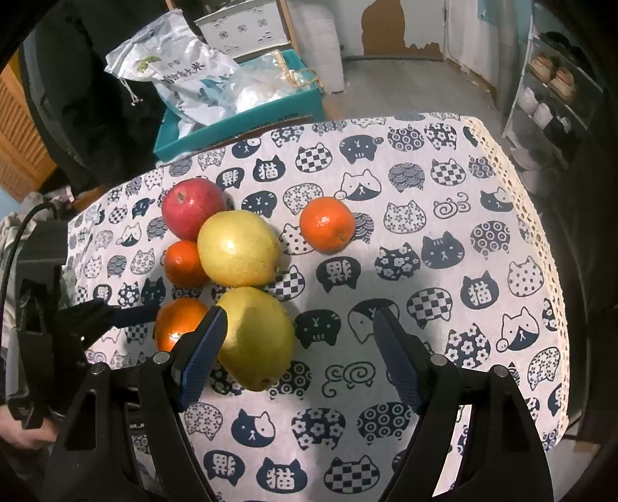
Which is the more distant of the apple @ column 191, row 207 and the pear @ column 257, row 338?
apple
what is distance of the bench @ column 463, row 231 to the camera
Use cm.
18.0
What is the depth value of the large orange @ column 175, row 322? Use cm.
16.1
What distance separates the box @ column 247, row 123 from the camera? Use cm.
38.6
